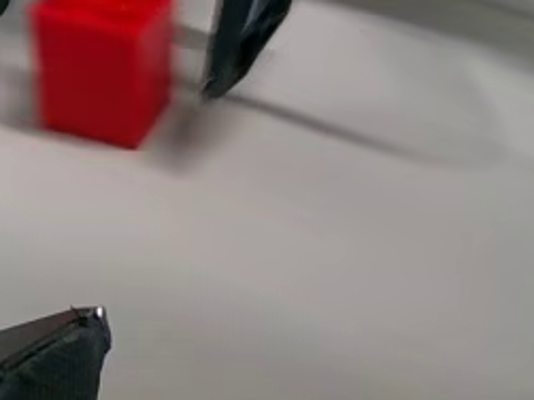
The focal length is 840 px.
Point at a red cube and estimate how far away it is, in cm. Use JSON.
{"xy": [103, 54], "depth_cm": 22.0}
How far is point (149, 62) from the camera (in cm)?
22.9
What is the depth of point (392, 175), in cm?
24.6
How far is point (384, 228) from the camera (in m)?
0.227
